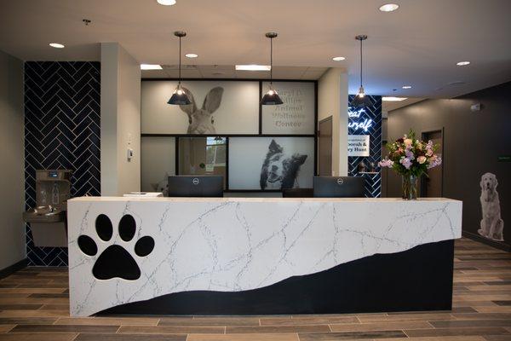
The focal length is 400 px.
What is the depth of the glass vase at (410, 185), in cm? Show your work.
Opposite edges: (409, 174), (409, 199)
True size ≈ 23.4 cm
Apparent size = 199 − 174 = 25 px
Distance from the camera = focal length × true size ÷ apparent size = 400 × 23.4 ÷ 25 = 374.4 cm
